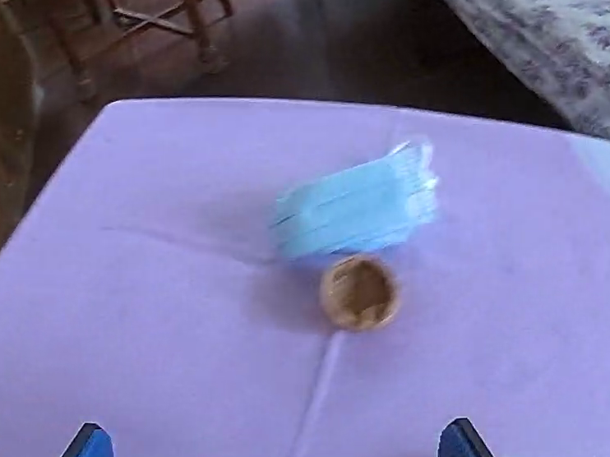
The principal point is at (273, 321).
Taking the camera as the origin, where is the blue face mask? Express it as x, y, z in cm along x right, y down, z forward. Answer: 4.0, -3.8, 20.8
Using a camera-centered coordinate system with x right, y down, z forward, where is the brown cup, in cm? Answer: 3.4, -0.2, 20.7
